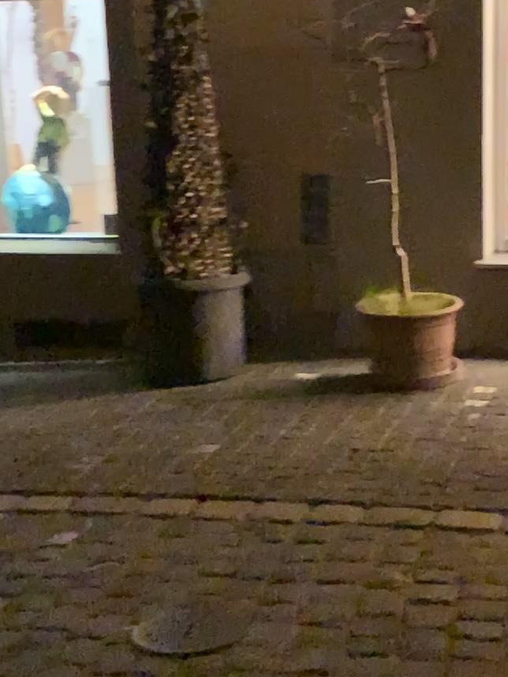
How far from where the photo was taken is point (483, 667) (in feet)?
10.1

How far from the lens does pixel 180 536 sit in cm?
417

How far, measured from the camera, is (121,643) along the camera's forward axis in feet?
11.0

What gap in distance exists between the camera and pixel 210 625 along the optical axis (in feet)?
11.3
